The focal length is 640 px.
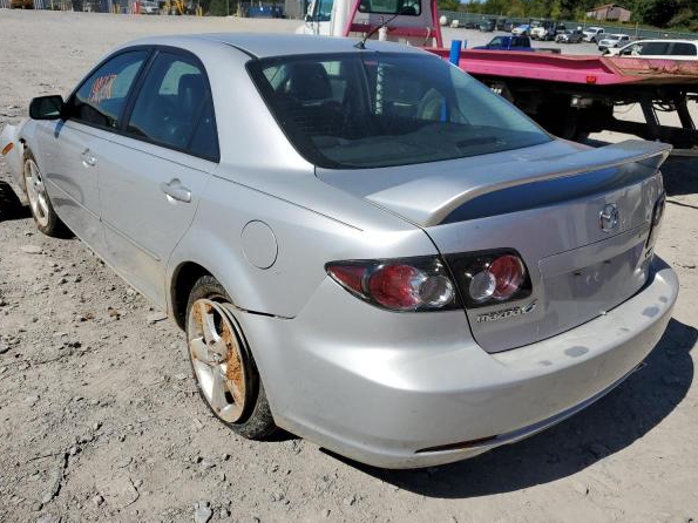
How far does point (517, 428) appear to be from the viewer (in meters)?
2.10

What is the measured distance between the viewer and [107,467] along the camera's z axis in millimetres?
2521

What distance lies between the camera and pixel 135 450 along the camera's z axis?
262 cm

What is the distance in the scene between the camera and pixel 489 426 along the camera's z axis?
6.64 ft

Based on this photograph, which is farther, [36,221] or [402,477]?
[36,221]

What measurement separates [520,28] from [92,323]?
61160 mm

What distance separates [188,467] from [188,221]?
1.00 meters

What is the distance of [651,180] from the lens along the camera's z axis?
8.44 feet

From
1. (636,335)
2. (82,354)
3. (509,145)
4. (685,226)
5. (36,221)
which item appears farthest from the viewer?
(685,226)

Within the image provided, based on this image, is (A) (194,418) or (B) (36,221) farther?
(B) (36,221)

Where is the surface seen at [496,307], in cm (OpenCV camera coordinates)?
(47, 15, 202)

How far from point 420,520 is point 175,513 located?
896 millimetres

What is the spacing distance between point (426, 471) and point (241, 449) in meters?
0.77

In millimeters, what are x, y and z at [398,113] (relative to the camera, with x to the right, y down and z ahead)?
(222, -670, 2879)

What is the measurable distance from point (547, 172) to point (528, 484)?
1.24 meters

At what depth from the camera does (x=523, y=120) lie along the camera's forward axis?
10.6ft

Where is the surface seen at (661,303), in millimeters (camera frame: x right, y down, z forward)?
(1273, 170, 2608)

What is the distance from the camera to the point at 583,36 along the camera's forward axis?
56.4 metres

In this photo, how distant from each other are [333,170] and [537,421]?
3.71 ft

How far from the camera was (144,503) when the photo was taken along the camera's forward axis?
2.35 m

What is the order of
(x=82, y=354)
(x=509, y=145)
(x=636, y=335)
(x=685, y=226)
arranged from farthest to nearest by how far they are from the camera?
(x=685, y=226)
(x=82, y=354)
(x=509, y=145)
(x=636, y=335)

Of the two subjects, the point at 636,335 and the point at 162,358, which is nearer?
the point at 636,335

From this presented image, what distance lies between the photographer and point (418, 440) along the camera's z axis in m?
2.00
